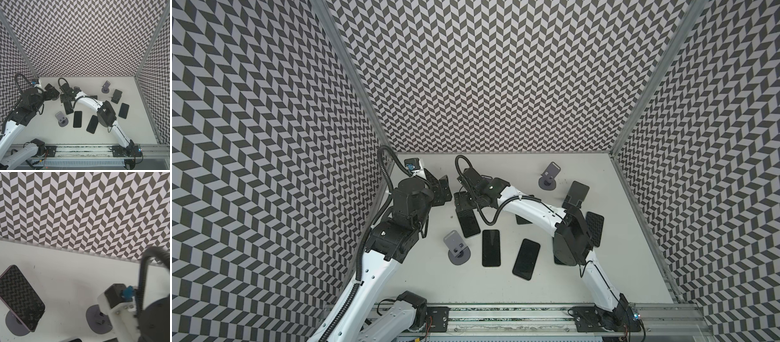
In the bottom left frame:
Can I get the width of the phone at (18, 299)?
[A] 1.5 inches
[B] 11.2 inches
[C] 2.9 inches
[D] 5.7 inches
C
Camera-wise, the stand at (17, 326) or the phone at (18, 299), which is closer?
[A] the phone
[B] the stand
A
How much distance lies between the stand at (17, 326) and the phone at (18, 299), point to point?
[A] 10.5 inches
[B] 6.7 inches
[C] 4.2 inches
C
